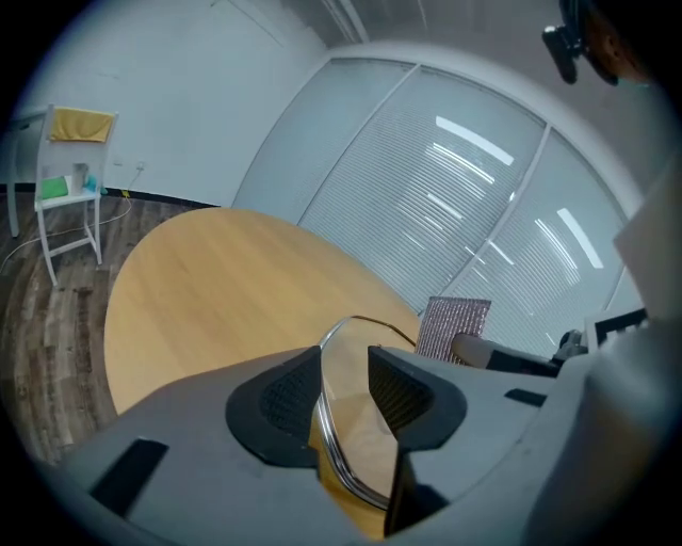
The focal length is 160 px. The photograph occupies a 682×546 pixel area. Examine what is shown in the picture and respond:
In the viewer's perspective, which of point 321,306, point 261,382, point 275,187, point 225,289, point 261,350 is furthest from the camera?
point 275,187

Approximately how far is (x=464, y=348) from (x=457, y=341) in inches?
0.49

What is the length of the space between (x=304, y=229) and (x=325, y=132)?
933 mm

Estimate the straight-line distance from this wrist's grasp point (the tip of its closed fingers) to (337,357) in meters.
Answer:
0.183

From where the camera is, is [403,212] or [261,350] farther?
[403,212]

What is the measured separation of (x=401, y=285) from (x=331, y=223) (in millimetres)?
599

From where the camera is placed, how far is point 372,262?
0.956 m

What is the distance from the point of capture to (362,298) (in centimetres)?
54.3

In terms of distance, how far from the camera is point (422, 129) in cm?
75.5

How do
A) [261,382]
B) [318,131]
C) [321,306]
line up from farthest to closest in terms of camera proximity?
[318,131]
[321,306]
[261,382]

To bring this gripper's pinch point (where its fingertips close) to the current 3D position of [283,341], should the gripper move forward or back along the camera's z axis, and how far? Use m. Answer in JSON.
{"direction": "forward", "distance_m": 0.115}

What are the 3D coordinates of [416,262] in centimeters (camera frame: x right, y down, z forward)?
(40.6, -5.1, 85.2)

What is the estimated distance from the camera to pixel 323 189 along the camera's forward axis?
107.6 cm

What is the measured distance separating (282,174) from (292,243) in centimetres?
108.5

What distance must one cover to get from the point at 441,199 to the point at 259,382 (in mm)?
1018

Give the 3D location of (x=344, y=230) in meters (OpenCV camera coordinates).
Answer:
(0.009, -0.266, 1.022)

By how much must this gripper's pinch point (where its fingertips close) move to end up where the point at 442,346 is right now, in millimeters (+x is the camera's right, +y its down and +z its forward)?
(107, 32, 49)

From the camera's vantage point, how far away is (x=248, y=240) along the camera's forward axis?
387mm

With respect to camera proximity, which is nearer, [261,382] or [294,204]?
[261,382]

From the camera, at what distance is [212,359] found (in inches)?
5.42

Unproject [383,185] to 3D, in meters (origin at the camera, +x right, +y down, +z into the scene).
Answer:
(0.243, -0.532, 0.900)

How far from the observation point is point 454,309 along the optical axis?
0.160 meters

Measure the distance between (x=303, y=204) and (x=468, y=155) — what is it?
3.765 feet

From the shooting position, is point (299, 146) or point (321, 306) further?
point (299, 146)

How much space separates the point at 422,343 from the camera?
180 mm

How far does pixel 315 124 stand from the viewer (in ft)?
3.539

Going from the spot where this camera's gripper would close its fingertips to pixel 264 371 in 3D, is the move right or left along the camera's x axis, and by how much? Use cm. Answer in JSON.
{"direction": "left", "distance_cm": 5.1}
